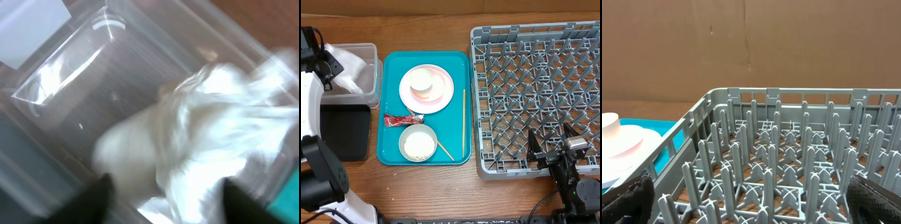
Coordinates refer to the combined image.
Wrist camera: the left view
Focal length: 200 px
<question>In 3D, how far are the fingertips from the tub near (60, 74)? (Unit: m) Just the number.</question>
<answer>0.200</answer>
